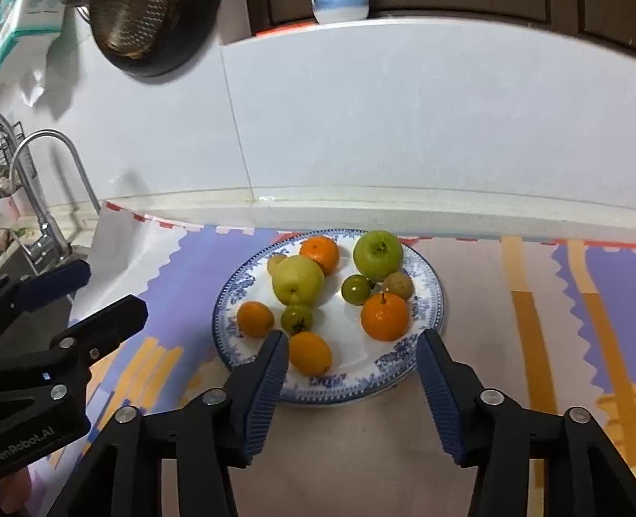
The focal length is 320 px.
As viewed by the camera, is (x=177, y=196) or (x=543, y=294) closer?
(x=543, y=294)

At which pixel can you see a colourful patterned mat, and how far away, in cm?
[619,299], 22.0 cm

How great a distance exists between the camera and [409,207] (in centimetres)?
33.9

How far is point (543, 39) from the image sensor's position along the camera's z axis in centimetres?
18.3

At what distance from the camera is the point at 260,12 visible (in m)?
0.301

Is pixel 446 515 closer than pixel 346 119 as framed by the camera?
Yes

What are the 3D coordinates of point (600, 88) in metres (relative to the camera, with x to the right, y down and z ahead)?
(0.279, -0.173, 0.184)

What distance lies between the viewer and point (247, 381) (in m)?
0.088

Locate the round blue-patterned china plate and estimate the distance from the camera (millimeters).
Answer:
[393, 361], 230 millimeters

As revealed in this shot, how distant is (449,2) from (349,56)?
0.141 metres

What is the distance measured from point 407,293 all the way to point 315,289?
8.3 centimetres

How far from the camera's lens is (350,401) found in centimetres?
20.7

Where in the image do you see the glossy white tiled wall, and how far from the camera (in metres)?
(451,120), 0.272 metres

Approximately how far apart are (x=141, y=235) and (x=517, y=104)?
1.710 ft

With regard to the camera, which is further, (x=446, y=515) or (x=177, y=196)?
(x=177, y=196)

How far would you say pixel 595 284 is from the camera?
24.5 centimetres

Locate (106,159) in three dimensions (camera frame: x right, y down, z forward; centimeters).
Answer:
(-37.5, -16.6, 44.2)

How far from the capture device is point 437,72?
246mm

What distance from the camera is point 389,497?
6.18 inches

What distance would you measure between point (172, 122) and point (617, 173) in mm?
562
